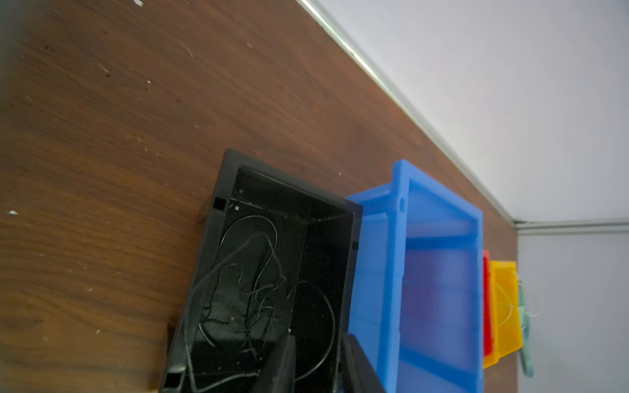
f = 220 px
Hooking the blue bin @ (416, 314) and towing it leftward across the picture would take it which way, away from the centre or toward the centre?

Toward the centre.

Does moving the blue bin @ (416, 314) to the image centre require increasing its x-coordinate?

No.

